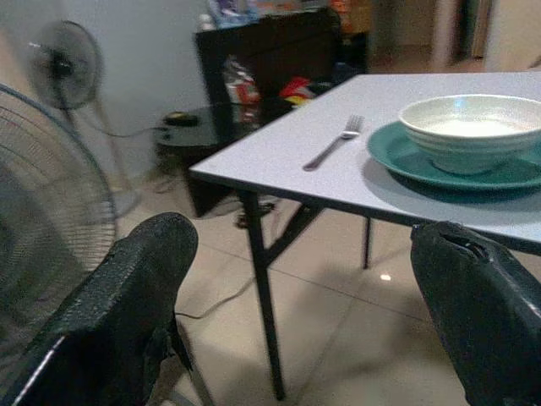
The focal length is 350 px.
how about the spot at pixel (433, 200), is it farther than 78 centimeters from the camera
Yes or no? no
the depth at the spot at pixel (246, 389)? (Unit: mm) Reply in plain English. From the lens, the spot at pixel (246, 389) is about 902 millimeters away.
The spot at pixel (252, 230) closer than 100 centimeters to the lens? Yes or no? yes
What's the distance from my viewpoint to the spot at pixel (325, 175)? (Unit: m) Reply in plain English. From the viewpoint of this photo, the spot at pixel (325, 175) is 0.473 meters away.
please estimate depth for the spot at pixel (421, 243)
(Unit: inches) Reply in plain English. Seen from the camera, the spot at pixel (421, 243) lies at a depth of 3.7 inches.
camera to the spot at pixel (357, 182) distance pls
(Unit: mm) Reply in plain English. The spot at pixel (357, 182) sits 442 millimeters from the camera.
